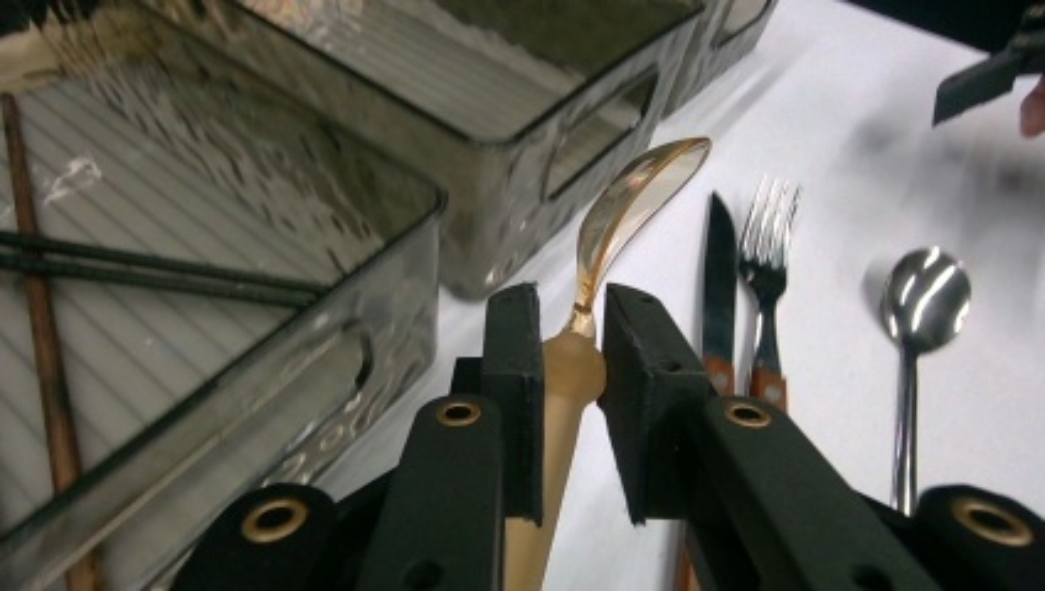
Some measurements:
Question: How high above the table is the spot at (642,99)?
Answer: Its height is 41 millimetres.

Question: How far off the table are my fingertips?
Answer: The tips are 79 millimetres up.

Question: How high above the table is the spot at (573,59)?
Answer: Its height is 17 millimetres.

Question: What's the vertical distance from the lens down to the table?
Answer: It's 170 millimetres up.

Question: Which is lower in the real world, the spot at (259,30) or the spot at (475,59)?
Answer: It's the spot at (475,59).

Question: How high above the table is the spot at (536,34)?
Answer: It's 21 millimetres up.

